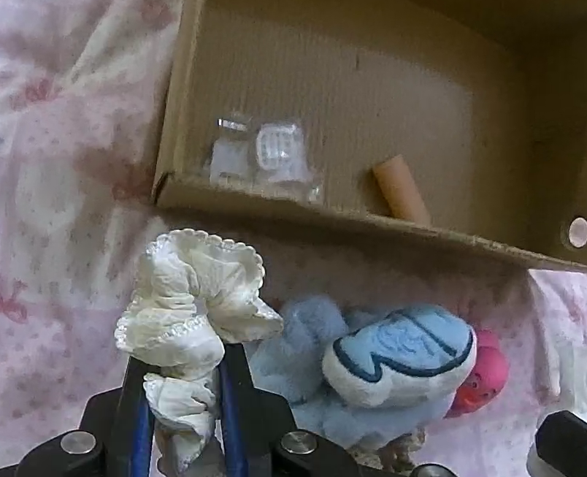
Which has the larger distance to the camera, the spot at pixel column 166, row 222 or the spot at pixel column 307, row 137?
spot at pixel column 307, row 137
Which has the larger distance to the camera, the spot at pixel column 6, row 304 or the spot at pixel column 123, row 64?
spot at pixel column 123, row 64
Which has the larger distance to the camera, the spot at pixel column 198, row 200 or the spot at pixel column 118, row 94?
spot at pixel column 118, row 94
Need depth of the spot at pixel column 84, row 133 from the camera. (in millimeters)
201
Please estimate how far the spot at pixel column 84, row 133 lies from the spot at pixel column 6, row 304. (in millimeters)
93
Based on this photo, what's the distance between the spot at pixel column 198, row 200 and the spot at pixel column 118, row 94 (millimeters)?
99
